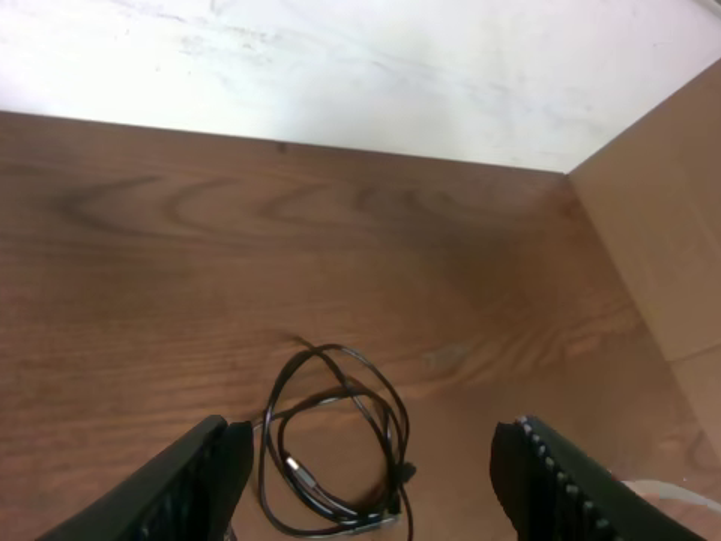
For my depth test, please say which of the point at (586, 251) and the point at (580, 438) is the farther object.
Answer: Looks like the point at (586, 251).
the depth at the point at (518, 397)?
Answer: That's 63 centimeters.
distance camera the point at (448, 26)
Answer: I'd say 54 centimeters.
How far off is the point at (457, 259) from whoever took this picture?
Answer: The camera is 70 centimeters from the point at (457, 259).
Tell me if the point at (214, 441) is beyond 4.8 centimeters from the camera.
Answer: Yes.
How far away does the point at (232, 51) sit from the point where this was shot?
Answer: It's roughly 48 centimeters from the lens.
